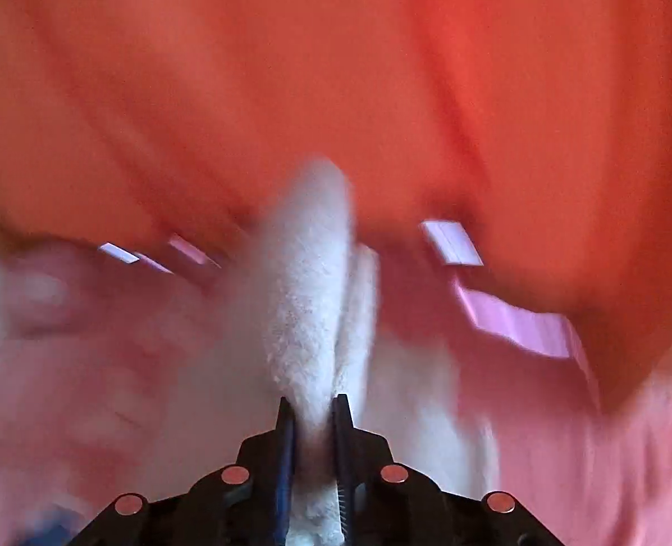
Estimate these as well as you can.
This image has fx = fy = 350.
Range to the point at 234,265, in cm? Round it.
38 cm

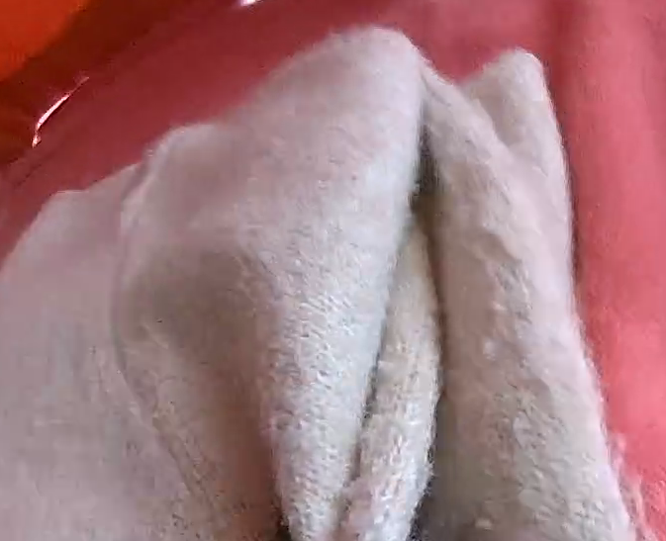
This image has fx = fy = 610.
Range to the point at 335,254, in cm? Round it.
12 cm

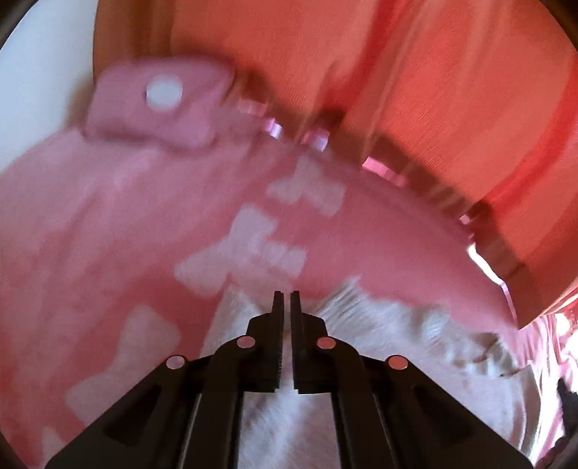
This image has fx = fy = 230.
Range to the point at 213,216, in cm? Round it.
23 cm

